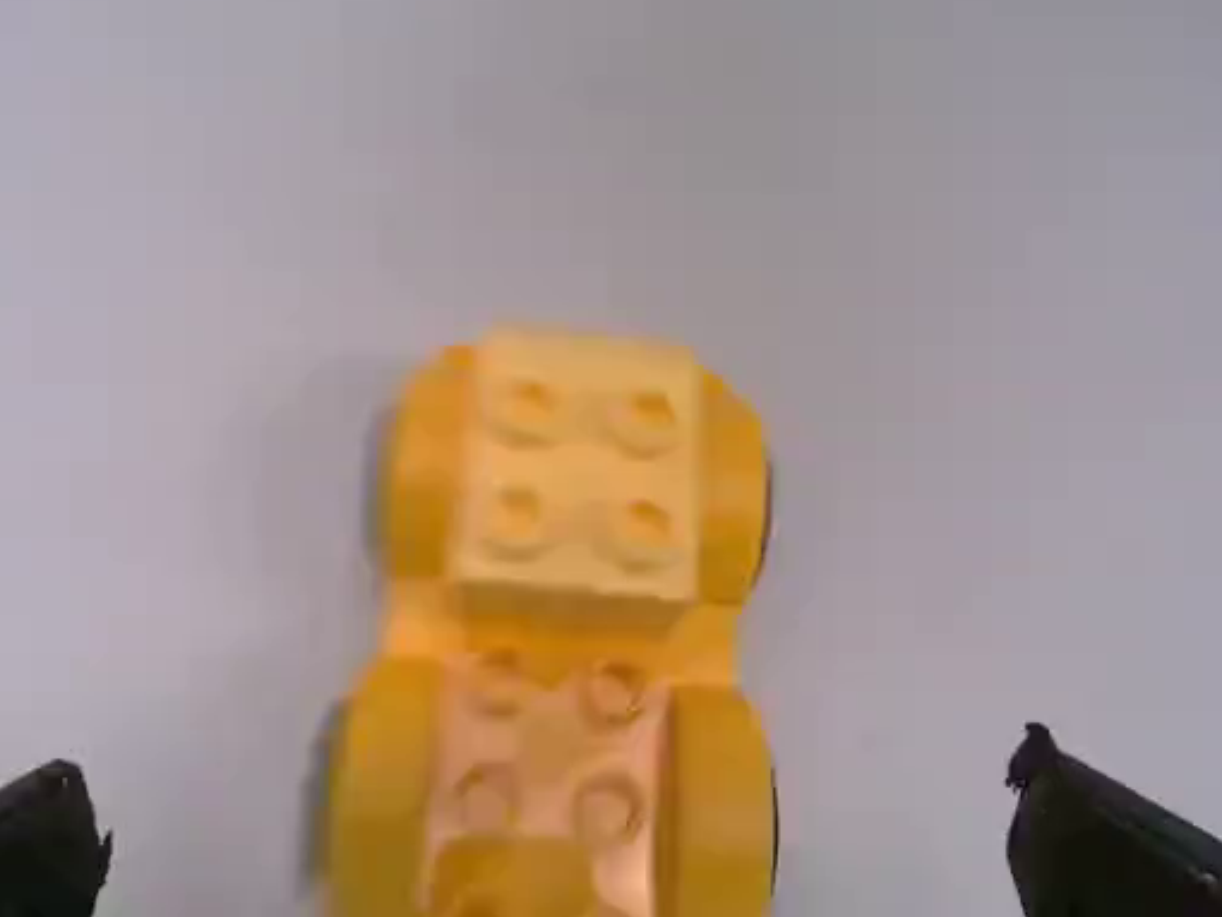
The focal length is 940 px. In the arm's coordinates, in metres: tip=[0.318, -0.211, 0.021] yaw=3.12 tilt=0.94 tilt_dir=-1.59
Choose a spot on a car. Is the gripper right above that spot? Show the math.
Car: pixel (728, 834)
Where the gripper would land: (555, 843)
Error right in the image ≈ 0.023 m
Error up in the image ≈ 0.000 m
Image right, in the arm's axes = (cos(yaw), sin(yaw)) = (cos(3.12), sin(3.12)) = (-1.000, 0.022)
Image up, in the arm's axes = (-sin(yaw), cos(yaw)) = (-0.022, -1.000)
Move = error right × image right + error up × image up = 0.023 × (-1.000, 0.022) + 0.000 × (-0.022, -1.000) = (-0.023, 0.001) m
Target = tip + move = (0.318, -0.211) + (-0.023, 0.001) = (0.295, -0.210) m
Distance to move = √((-0.023)² + 0.001²) = 0.023 m
Lined up (within 0.02 m)? 0.023 ≥ 0.02, so no
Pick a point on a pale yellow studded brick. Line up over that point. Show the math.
Pale yellow studded brick: pixel (577, 464)
Where the gripper would land: (555, 843)
Error right in the image ≈ 0.003 m
Error up in the image ≈ 0.047 m
Image right, in the arm's axes = (cos(yaw), sin(yaw)) = (cos(3.12), sin(3.12)) = (-1.000, 0.022)
Image up, in the arm's axes = (-sin(yaw), cos(yaw)) = (-0.022, -1.000)
Move = error right × image right + error up × image up = 0.003 × (-1.000, 0.022) + 0.047 × (-0.022, -1.000) = (-0.004, -0.047) m
Target = tip + move = (0.318, -0.211) + (-0.004, -0.047) = (0.314, -0.258) m
Distance to move = √((-0.004)² + (-0.047)²) = 0.047 m
Lined up before moving (within 0.02 m)? 0.047 ≥ 0.02, so no
